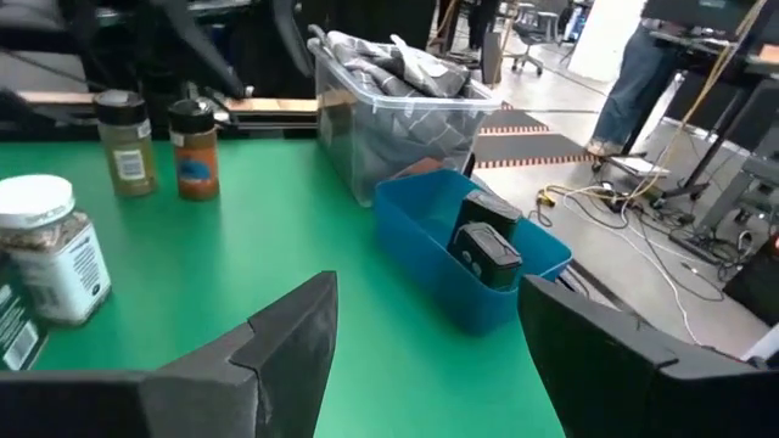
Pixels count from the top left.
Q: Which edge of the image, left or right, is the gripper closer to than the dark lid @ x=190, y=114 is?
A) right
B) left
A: A) right
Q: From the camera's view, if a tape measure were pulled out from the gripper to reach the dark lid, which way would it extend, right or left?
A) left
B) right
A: A) left
